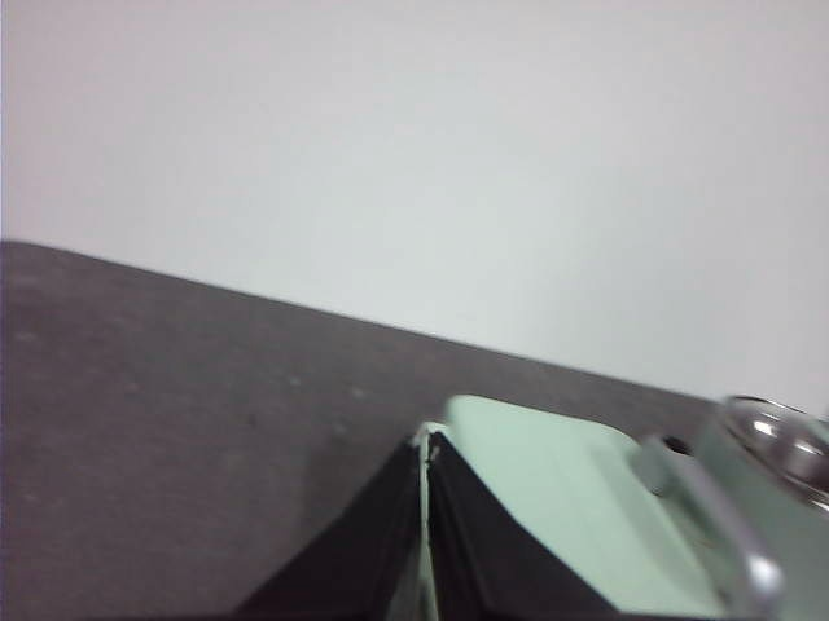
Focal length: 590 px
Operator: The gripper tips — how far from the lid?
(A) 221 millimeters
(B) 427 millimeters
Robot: B
